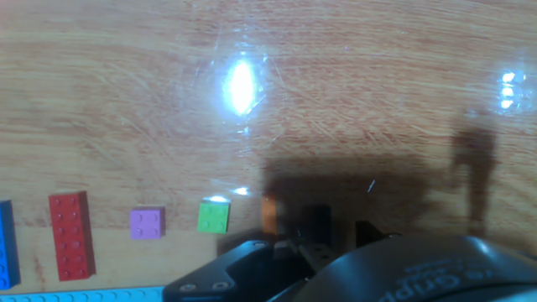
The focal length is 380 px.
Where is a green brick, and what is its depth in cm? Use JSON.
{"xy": [211, 218], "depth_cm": 21.4}
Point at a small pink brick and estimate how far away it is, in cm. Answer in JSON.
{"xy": [148, 216], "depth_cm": 21.0}
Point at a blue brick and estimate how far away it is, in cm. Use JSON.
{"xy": [10, 273], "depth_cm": 21.0}
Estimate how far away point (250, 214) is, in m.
0.223
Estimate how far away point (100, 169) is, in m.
0.217
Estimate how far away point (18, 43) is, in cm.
21.1
